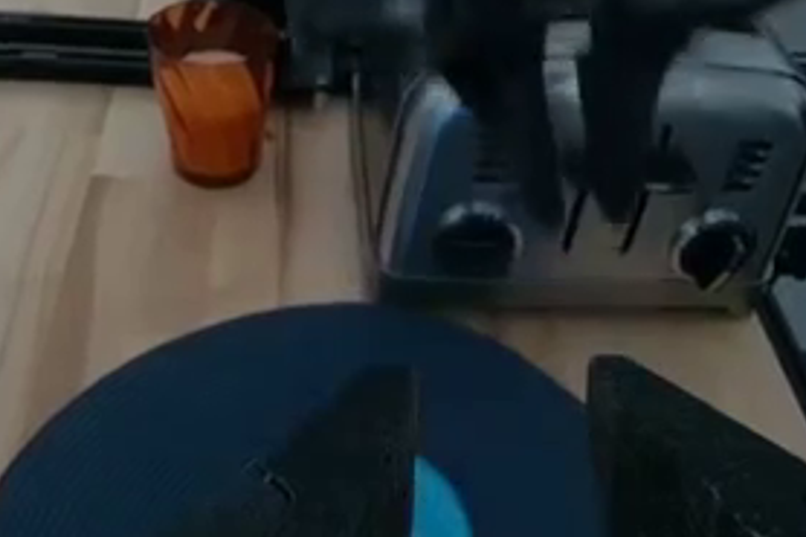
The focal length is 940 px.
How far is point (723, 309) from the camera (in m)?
0.67
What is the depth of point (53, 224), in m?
0.65
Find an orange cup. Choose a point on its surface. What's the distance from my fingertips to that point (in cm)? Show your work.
Where the fingertips would meet: pixel (520, 409), depth ≈ 11.0 cm
Orange cup: pixel (210, 91), depth ≈ 64.4 cm
Ahead = object depth - fingertip depth = 64.4 - 11.0 = 53.4 cm
Right of the fingertips ≈ -16.3 cm
Down from the fingertips ≈ -12.4 cm
Straight-line distance = √(ahead² + right² + down²) = √(53.4² + (-16.3)² + (-12.4)²) = 57.2 cm
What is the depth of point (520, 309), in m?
0.64
